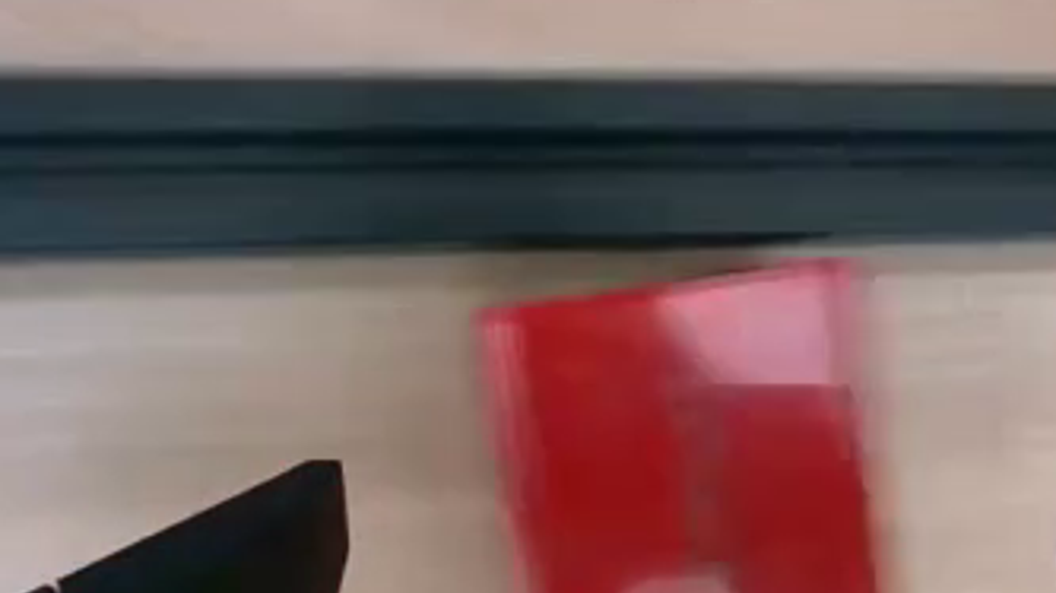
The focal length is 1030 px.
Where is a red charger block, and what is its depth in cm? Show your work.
Location: (670, 385)
Edges: (515, 544), (867, 498)
Span in the image = √((867 - 515)² + (544 - 498)²) = 355 px
Actual span ≈ 4.3 cm
Distance = focal length × actual span / span in the image = 1030 × 4.3 / 355 = 12.5 cm
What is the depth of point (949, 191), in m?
0.14
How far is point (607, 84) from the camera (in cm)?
13.6
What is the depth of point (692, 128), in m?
0.14
